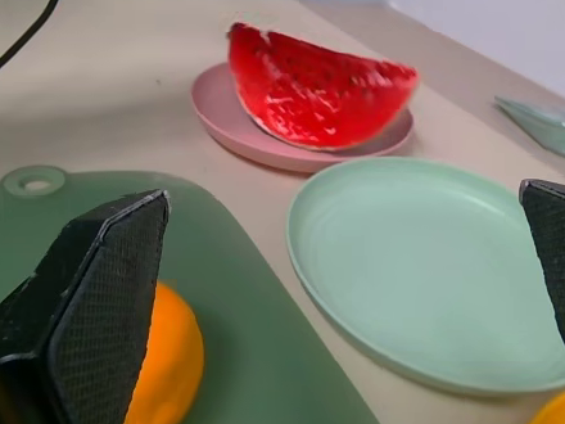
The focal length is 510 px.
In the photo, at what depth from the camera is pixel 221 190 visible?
1.164 ft

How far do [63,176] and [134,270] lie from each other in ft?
0.93

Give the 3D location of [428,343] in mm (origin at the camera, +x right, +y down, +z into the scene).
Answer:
(78, 70, 274)

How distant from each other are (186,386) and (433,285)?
0.17 m

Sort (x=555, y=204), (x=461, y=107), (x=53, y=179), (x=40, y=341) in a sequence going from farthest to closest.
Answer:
(x=461, y=107) → (x=53, y=179) → (x=555, y=204) → (x=40, y=341)

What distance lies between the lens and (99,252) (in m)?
0.07

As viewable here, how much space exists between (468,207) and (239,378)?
23.3cm

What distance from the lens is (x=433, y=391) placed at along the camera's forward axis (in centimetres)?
25.1

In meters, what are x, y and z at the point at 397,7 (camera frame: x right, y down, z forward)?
(0.196, -0.350, 0.836)

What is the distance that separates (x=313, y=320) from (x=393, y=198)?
0.14 meters

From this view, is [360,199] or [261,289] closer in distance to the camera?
[261,289]

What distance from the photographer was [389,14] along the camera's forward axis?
2.744 ft

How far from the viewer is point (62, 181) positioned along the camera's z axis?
1.092ft

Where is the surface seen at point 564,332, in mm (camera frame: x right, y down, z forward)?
(48, 21, 87)

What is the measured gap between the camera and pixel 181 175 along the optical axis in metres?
0.36

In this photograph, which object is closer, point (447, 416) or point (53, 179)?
point (447, 416)

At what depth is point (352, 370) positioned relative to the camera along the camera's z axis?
0.833 feet

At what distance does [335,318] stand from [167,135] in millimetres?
217

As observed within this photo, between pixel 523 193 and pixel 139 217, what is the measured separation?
0.242ft

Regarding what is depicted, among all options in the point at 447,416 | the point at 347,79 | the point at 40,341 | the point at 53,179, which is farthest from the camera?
the point at 347,79

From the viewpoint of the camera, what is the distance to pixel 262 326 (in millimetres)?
265

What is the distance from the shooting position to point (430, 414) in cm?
24.0
